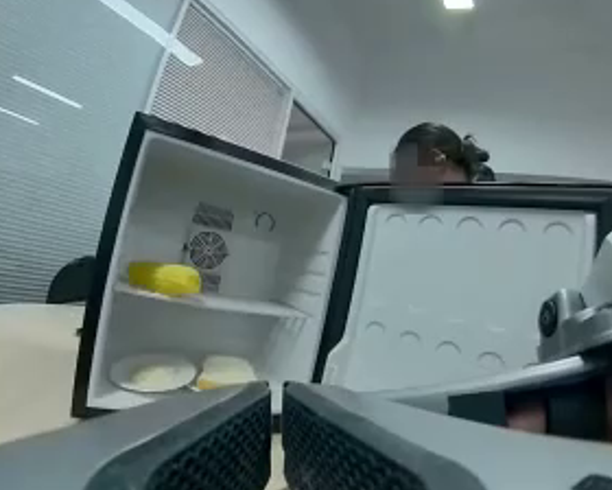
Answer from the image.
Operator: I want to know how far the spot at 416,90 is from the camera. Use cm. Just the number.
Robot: 277
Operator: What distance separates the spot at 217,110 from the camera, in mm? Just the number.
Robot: 1787
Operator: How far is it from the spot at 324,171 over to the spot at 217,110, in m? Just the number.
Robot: 1.46
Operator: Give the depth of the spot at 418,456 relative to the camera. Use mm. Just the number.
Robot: 65
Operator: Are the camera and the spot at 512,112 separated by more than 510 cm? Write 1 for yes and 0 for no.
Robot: 0
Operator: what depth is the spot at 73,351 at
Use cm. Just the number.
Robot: 64
